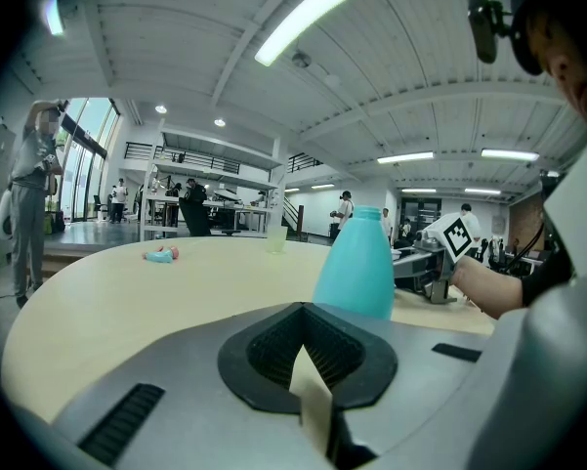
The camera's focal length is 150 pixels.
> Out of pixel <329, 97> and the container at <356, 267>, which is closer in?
the container at <356, 267>
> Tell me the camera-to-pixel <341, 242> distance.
approximately 0.12 m
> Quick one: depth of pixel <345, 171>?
approximately 4.24 m
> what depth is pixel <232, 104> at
approximately 2.06 m
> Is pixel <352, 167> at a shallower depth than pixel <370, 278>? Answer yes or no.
no
